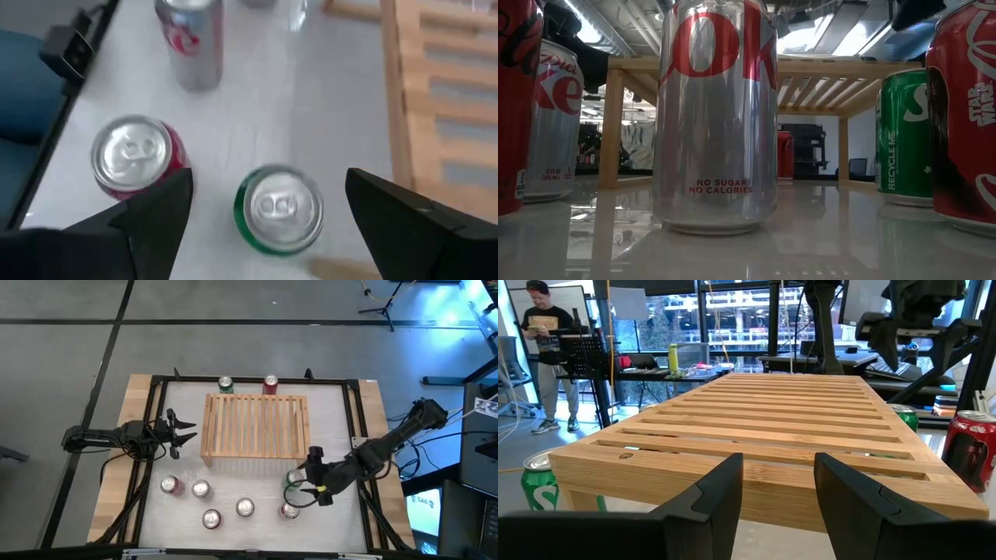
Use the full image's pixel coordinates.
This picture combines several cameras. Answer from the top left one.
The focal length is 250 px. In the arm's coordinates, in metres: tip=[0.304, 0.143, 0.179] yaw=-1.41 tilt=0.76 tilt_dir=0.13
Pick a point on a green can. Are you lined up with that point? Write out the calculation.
Green can: at (277, 209)
Spot straight below the gripper: (261, 205)
Error right in the picture ≈ 0.012 m
Error up in the picture ≈ -0.002 m
Picture right, in the arm's axes = (cos(yaw), sin(yaw)) = (cos(-1.41), sin(-1.41)) = (0.160, -0.987)
Picture up, in the arm's axes = (-sin(yaw), cos(yaw)) = (0.987, 0.160)
Move = error right × picture right + error up × picture up = 0.012 × (0.160, -0.987) + (-0.002) × (0.987, 0.160) = (0.000, -0.012) m
Goal = tip + move = (0.304, 0.143) + (0.000, -0.012) = (0.304, 0.131) m
Distance to move = √(0.000² + (-0.012)²) = 0.012 m
Lined up (within 0.02 m)? 0.012 < 0.02, so yes
